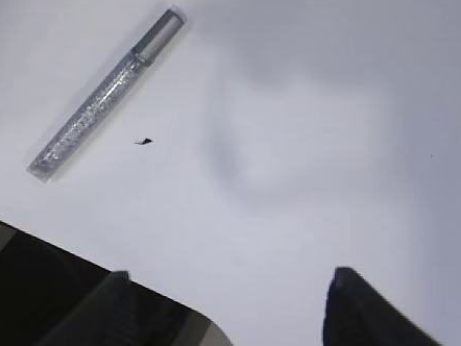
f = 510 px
<question>What's the spacing between the jaw tips and the silver glitter colored glue stick? Tell me briefly.</question>
<answer>Around 0.203 m to the silver glitter colored glue stick.</answer>
